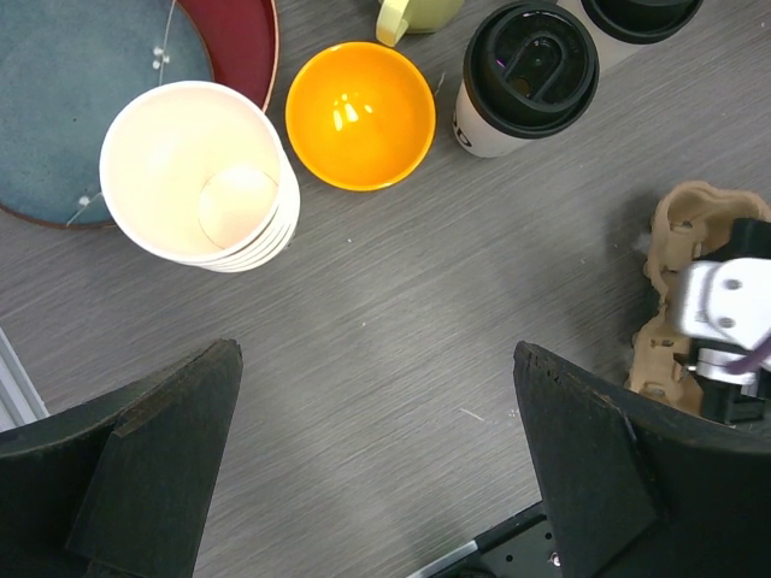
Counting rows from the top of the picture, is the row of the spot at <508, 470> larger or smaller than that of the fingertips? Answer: larger
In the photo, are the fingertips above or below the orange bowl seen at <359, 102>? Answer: below
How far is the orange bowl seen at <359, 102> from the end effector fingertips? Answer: 29.0 cm
